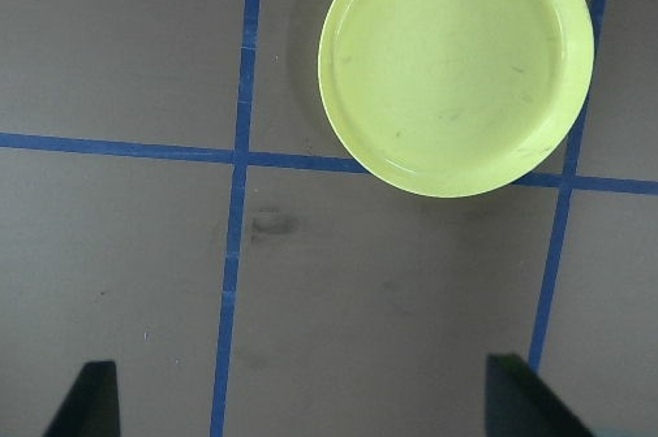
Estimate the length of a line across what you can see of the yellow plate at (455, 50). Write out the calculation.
Real size ~ 18.4 cm
Edge pixels: (319, 57), (592, 57)
Size in the image = 592 - 319 = 273 px
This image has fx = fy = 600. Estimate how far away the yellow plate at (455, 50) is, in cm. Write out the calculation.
Depth = focal length * real size / size in the image = 600 * 18.4 / 273 = 40.4 cm
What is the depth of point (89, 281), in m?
0.442
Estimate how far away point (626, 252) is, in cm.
44.8
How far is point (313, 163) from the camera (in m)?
0.429
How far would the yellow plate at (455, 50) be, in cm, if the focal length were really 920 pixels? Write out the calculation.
Depth = focal length * real size / size in the image = 920 * 18.4 / 273 = 62.0 cm
